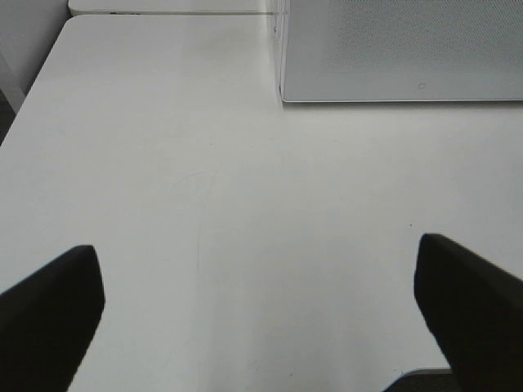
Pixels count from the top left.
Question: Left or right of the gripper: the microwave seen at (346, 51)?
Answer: right

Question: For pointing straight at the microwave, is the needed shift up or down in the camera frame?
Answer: up

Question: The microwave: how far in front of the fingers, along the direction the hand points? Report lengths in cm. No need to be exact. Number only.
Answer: 39

